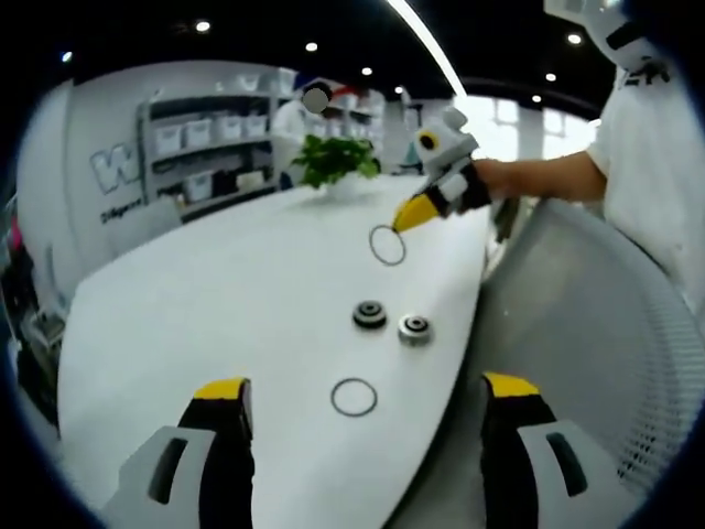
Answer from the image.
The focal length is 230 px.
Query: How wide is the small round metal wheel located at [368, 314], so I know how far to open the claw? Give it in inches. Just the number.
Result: 1.6
